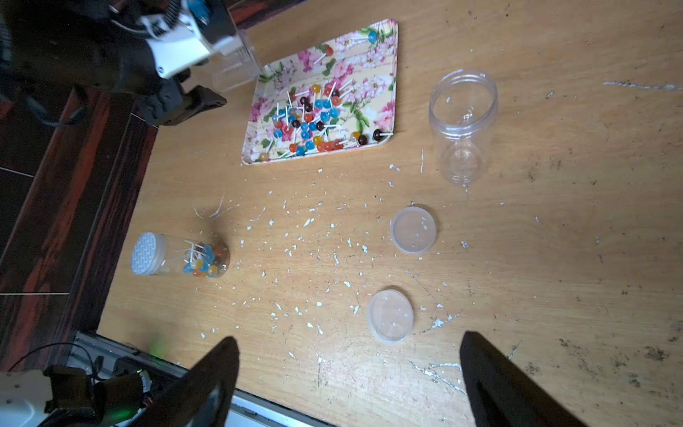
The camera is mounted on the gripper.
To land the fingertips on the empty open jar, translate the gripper 3.7 inches right, 2.3 inches up and 5.5 inches forward.
